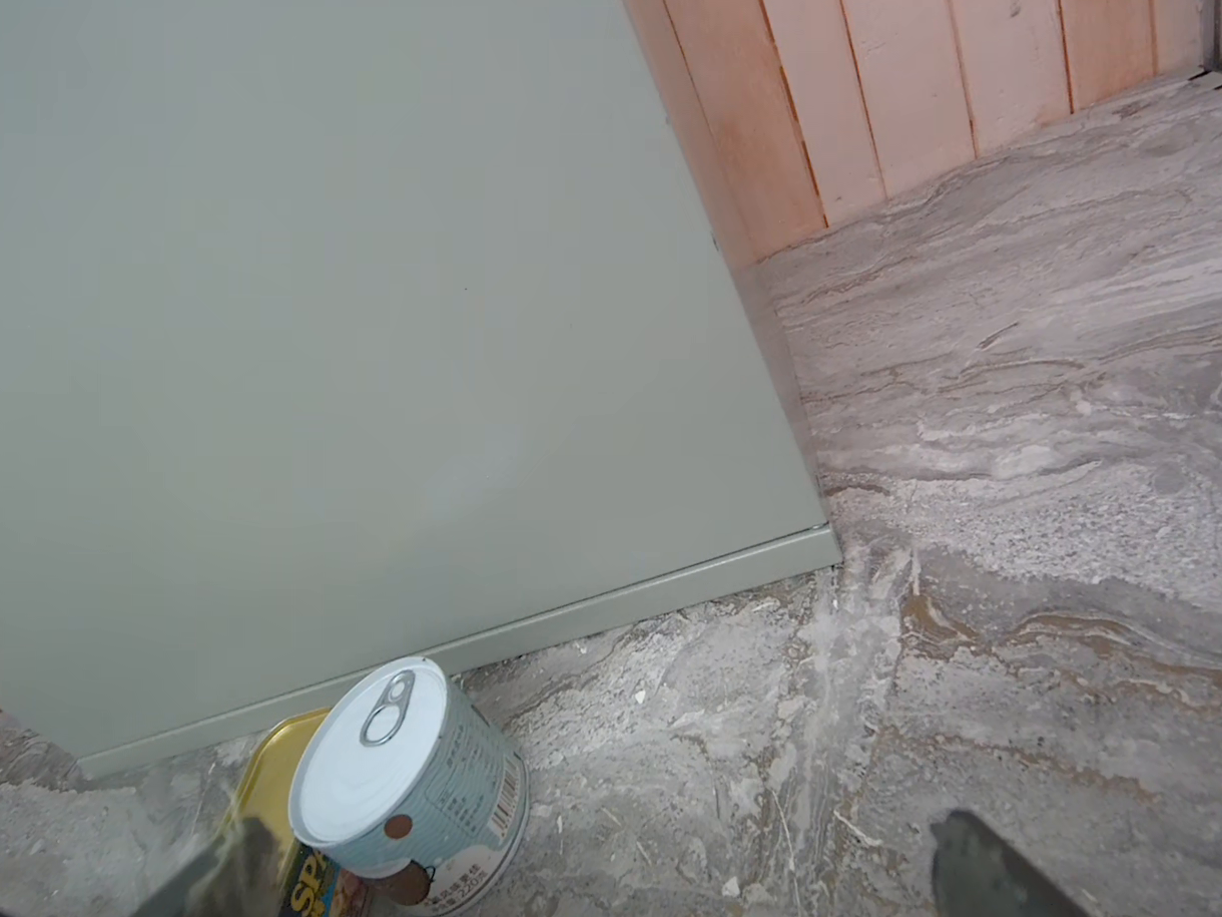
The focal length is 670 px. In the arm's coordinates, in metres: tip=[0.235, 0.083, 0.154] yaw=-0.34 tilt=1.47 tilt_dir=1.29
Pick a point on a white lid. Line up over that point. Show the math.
White lid: at (368, 753)
Where the gripper would land: below the picture
Gap right in the picture ≈ -0.145 m
Gap up in the picture ≈ 0.114 m
Picture right, in the arm's axes = (cos(yaw), sin(yaw)) = (cos(-0.34), sin(-0.34)) = (0.943, -0.333)
Picture up, in the arm's axes = (-sin(yaw), cos(yaw)) = (0.333, 0.943)
Move = gap right × picture right + gap up × picture up = -0.145 × (0.943, -0.333) + 0.114 × (0.333, 0.943) = (-0.099, 0.156) m
Target = tip + move = (0.235, 0.083) + (-0.099, 0.156) = (0.136, 0.239) m
Length of the move = √((-0.099)² + 0.156²) = 0.185 m
Lined up before moving (within 0.02 m)? 0.185 ≥ 0.02, so no
